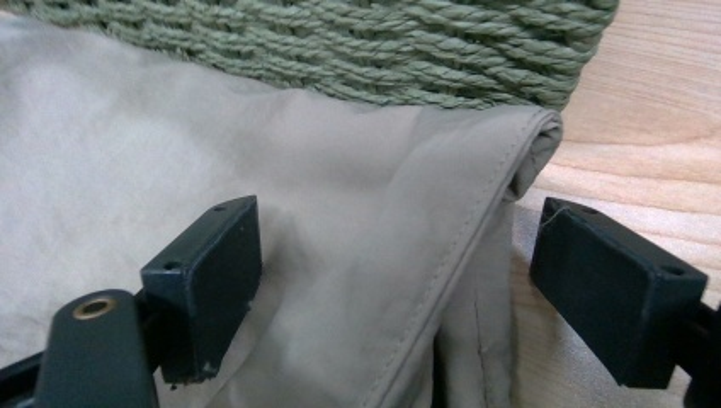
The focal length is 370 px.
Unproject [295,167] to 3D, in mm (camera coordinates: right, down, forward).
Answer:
(-16, -9, 94)

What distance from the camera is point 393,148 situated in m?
0.09

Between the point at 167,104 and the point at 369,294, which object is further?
the point at 167,104

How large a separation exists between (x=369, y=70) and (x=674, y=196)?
0.322 feet

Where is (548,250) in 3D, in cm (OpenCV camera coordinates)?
(4.3, 1.1, 8.5)

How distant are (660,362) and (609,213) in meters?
0.05

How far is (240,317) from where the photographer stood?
0.253 feet

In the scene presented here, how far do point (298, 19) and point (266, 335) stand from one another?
0.292ft

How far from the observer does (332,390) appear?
82 millimetres

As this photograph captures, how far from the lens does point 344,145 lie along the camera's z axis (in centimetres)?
9.2

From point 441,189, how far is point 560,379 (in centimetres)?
5.7

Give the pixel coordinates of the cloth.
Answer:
[408, 247]

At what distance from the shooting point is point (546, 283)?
8.6 centimetres

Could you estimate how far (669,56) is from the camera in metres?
0.14

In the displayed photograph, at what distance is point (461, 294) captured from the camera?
0.08 m

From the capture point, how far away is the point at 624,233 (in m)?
0.07

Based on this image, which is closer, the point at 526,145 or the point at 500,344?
the point at 526,145
